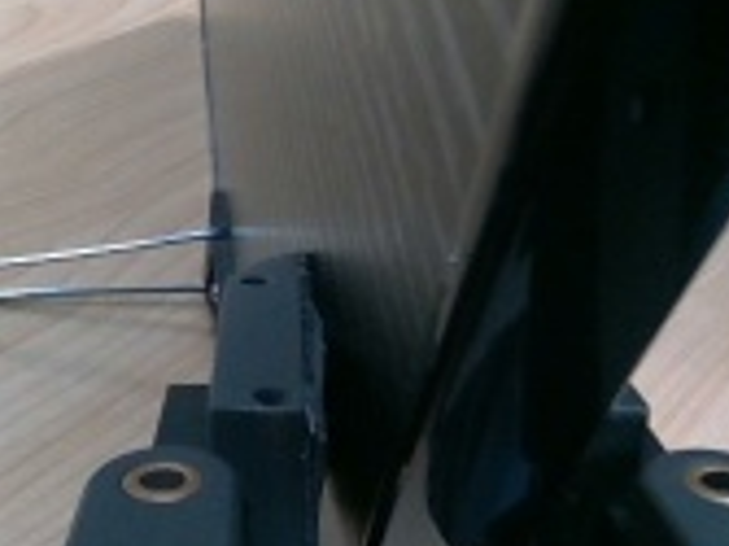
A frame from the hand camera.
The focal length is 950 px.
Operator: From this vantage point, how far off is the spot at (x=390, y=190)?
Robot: The camera sees the spot at (x=390, y=190) at a depth of 0.082 m.
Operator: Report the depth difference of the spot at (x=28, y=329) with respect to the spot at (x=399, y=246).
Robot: Subtracting the depth of the spot at (x=399, y=246) from that of the spot at (x=28, y=329) gives 0.176 m.
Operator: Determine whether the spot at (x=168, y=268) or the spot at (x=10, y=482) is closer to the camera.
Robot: Of the spot at (x=10, y=482) and the spot at (x=168, y=268), the one nearer the lens is the spot at (x=10, y=482).
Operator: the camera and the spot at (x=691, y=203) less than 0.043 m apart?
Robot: No.
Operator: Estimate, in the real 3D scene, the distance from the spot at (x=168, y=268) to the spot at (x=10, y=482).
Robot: The spot at (x=10, y=482) lies at a distance from the spot at (x=168, y=268) of about 0.088 m.
